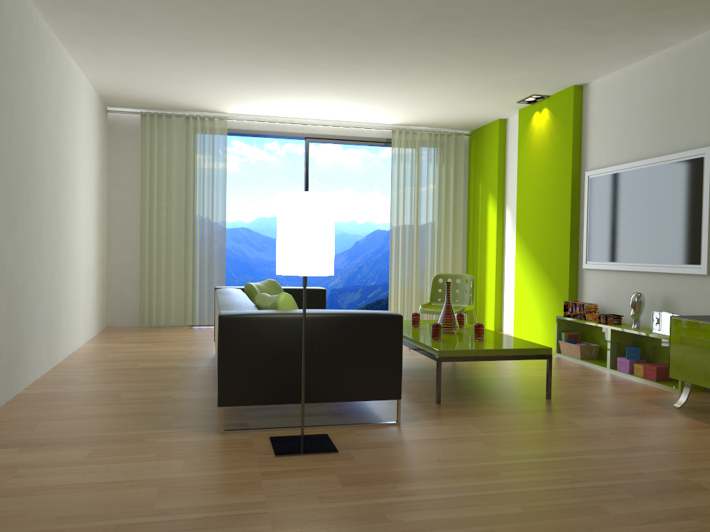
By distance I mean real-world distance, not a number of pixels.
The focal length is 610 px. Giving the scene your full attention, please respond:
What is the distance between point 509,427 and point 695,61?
322 cm

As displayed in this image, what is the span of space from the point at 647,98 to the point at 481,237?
315 centimetres

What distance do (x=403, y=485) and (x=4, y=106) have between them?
3.17 m

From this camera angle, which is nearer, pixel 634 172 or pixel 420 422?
pixel 420 422

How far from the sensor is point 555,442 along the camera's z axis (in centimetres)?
316

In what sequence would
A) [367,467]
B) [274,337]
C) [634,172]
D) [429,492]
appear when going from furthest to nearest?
[634,172], [274,337], [367,467], [429,492]

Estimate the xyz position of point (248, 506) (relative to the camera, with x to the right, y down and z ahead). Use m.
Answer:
(-0.40, 0.90, 2.32)

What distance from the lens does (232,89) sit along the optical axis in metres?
6.42

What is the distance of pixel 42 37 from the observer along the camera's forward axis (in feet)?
14.7

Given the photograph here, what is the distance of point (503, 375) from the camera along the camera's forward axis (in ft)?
16.0

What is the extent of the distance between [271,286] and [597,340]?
120 inches

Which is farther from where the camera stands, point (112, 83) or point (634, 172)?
point (112, 83)

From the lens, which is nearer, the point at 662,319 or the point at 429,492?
the point at 429,492

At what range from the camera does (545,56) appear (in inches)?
204

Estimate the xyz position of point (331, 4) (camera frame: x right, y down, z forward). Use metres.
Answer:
(-0.16, -1.77, 4.16)

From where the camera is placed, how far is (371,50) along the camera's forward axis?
5.08 metres

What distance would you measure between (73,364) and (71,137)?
6.53 ft

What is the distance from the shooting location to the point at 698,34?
460 centimetres

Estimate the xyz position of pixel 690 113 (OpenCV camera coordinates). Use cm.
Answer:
(256, -116, 469)

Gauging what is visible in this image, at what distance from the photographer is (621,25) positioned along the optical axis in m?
4.46

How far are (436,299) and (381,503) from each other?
4138 mm

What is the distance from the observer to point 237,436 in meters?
3.17

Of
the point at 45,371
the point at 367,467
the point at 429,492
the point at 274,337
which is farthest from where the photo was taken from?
the point at 45,371
